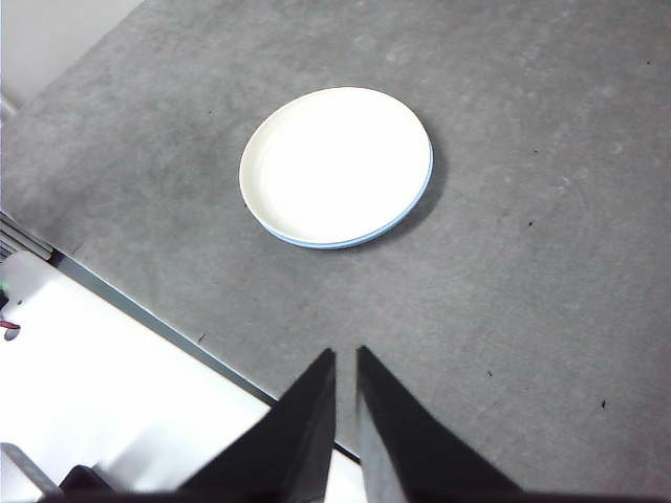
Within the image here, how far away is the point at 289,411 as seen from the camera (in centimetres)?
8.9

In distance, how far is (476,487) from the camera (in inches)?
2.62

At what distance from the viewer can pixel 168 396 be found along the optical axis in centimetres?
43.5

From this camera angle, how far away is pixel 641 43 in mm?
519

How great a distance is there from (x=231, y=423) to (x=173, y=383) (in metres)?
0.074

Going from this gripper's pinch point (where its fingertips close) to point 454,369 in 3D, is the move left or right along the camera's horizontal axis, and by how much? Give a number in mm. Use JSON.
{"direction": "right", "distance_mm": 90}

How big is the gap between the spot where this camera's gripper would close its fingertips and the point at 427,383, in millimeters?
286

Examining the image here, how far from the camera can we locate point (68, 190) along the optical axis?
0.616 metres

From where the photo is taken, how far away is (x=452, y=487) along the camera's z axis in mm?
67

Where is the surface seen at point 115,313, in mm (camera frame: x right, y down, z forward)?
(-238, 67, 497)

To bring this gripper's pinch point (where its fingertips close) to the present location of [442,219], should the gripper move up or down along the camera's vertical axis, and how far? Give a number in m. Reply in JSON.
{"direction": "up", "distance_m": 0.060}

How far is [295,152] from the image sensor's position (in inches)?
21.34

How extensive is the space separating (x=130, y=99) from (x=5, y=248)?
26.3cm

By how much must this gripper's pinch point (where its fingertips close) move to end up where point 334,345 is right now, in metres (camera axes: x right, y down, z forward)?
(-0.009, 0.056, 0.301)

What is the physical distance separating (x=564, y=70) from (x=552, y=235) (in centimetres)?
21.5

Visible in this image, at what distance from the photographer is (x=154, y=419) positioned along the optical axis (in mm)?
426

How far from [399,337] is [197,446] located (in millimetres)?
196

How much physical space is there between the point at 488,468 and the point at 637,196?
0.439 metres

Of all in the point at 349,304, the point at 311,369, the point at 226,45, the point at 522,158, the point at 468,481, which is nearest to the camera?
the point at 468,481

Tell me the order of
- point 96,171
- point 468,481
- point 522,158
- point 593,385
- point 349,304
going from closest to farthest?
point 468,481 → point 593,385 → point 349,304 → point 522,158 → point 96,171

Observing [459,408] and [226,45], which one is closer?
[459,408]

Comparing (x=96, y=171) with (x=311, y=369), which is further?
(x=96, y=171)

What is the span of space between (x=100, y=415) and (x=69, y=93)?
529 mm

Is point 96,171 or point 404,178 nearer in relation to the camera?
point 404,178

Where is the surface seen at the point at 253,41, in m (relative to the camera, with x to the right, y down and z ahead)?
(-0.132, -0.305, 0.692)

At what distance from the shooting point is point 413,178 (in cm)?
48.0

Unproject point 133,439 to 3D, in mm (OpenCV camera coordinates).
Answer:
(-186, 168, 421)
